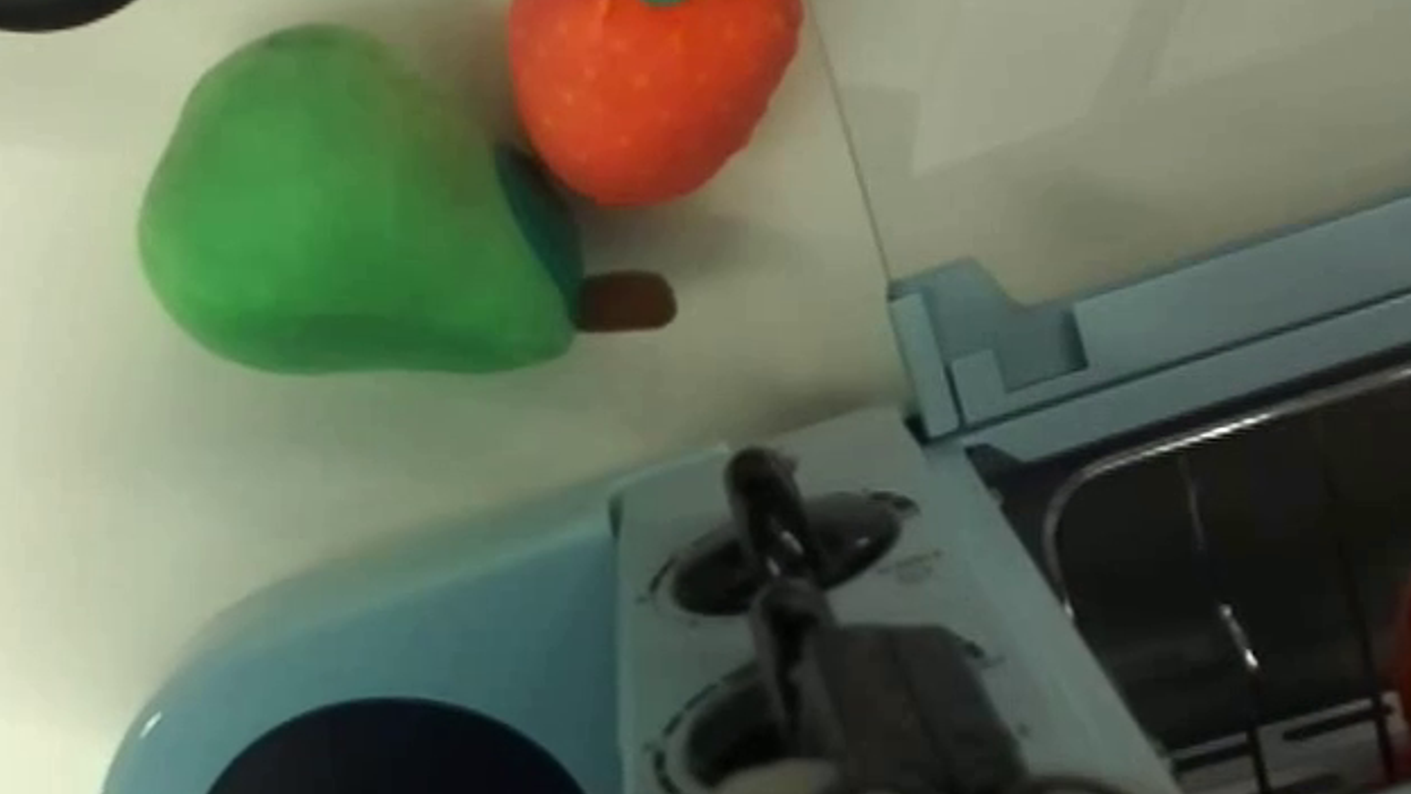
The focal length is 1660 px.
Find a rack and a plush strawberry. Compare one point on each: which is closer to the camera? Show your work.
Rack: at (1226, 537), depth ≈ 32.8 cm
Plush strawberry: at (654, 16), depth ≈ 27.4 cm
Depths: 27.4 < 32.8
Closer to the camera: plush strawberry
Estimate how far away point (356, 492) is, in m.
0.359
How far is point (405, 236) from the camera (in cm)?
28.1
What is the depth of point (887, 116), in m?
0.326
